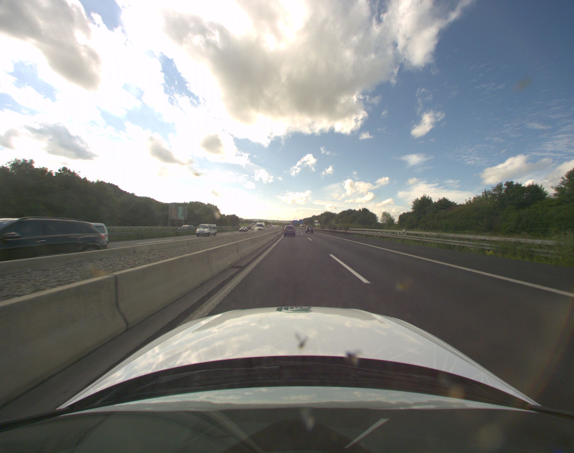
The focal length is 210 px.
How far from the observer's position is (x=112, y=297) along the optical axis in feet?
10.5

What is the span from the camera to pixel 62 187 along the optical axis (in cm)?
4070

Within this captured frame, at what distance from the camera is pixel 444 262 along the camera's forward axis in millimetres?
8386

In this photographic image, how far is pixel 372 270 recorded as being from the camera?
730cm

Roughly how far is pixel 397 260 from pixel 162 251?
367 inches

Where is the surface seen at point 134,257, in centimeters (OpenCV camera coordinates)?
(-443, 92, 609)

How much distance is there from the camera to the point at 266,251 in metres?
13.2

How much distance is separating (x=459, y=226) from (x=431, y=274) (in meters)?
50.5

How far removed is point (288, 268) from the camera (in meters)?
7.87

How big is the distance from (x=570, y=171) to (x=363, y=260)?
4499 centimetres

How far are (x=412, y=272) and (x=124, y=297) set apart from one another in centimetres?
737

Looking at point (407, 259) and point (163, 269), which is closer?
point (163, 269)

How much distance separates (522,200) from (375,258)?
145 feet

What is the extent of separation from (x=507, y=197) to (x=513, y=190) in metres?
1.30

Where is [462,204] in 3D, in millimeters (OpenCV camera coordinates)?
(40841, -4981, 51171)

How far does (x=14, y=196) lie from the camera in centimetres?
3696

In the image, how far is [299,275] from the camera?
6.73m

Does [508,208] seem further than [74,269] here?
Yes

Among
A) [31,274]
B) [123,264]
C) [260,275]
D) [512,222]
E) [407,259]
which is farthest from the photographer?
[512,222]

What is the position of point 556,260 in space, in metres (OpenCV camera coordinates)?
(11.08, 1.47, 8.97)

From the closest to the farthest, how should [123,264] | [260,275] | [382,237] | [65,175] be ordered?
[123,264] → [260,275] → [382,237] → [65,175]

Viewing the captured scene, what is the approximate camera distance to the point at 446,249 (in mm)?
12659
